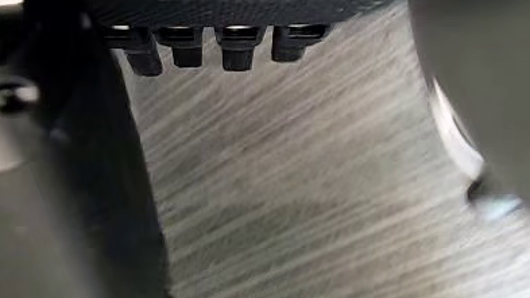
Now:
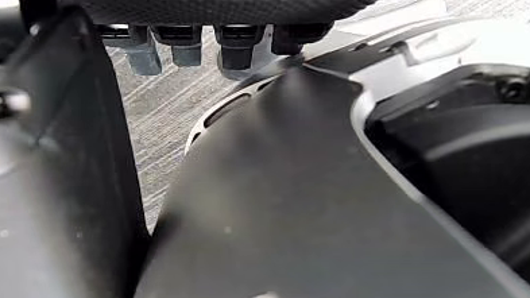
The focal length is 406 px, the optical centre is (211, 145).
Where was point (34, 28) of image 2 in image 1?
on the gripper
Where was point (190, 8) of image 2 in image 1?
on the gripper
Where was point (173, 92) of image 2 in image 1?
hidden
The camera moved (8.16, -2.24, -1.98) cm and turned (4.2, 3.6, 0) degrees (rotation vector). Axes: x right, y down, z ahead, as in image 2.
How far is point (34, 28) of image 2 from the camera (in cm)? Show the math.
Match in image 1: it moves with the camera, so can't triangulate
Depth by eye ≈ 5.4 cm
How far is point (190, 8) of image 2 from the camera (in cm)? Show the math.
Match in image 1: it moves with the camera, so can't triangulate
Depth by eye ≈ 8.3 cm
